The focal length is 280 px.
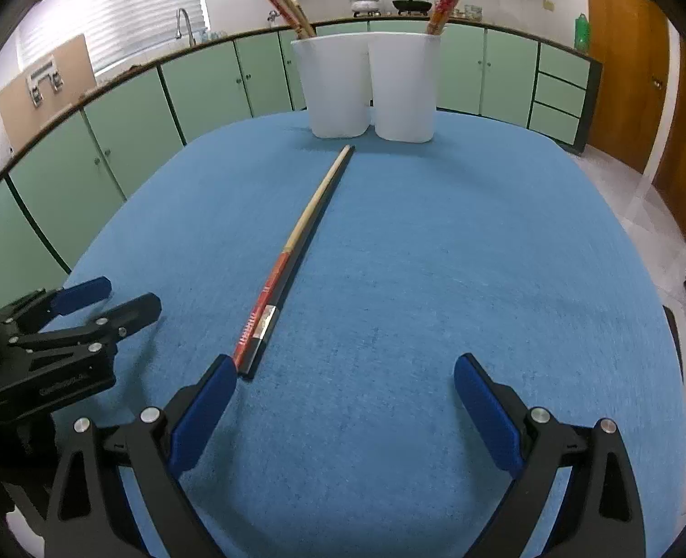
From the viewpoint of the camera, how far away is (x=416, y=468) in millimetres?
90

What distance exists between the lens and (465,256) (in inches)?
6.22

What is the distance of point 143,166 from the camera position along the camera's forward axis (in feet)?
3.31

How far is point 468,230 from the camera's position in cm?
17.3

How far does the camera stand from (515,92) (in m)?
1.27

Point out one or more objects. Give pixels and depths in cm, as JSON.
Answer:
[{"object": "holder", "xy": [367, 84], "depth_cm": 23.7}]

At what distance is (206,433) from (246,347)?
5.7 centimetres

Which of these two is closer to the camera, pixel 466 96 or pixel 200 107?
pixel 200 107

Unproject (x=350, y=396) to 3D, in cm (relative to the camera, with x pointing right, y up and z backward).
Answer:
(0.3, -5.1, -11.5)

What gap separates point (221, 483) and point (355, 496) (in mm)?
59

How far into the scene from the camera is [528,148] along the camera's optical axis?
0.26 m

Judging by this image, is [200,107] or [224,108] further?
[224,108]

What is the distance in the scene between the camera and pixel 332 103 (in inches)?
9.97

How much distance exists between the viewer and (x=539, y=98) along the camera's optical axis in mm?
1193

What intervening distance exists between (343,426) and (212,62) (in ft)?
5.52

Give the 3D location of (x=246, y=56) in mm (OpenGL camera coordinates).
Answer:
(-574, 1308, -1178)

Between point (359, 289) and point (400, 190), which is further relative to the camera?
point (400, 190)

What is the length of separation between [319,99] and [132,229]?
24.1 centimetres
